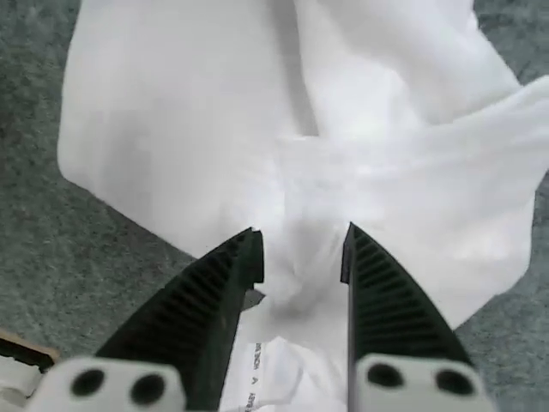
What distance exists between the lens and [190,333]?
91 mm

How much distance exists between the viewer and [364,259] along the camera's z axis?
0.115 metres

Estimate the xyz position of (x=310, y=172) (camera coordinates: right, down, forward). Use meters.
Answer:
(0.018, -0.012, 0.167)

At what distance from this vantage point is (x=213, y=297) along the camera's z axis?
104mm

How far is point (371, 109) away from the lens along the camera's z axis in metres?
0.152

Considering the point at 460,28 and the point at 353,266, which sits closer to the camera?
the point at 353,266

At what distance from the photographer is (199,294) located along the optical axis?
4.04 inches

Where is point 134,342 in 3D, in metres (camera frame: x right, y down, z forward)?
(-0.030, 0.032, 0.087)

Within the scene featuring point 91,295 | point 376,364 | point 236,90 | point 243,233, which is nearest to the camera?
point 376,364

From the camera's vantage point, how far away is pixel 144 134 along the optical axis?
6.65 inches

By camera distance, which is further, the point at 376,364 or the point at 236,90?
the point at 236,90

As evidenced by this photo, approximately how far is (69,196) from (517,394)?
0.907 ft

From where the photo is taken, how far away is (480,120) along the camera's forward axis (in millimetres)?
148

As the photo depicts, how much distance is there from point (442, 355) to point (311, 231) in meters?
0.100

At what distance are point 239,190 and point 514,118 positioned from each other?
0.112 metres

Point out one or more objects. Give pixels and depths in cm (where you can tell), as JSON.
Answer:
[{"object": "white shirt", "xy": [196, 112], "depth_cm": 16.3}, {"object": "small label", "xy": [254, 378]}]

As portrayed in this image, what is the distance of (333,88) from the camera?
150mm

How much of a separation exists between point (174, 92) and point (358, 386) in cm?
12.9
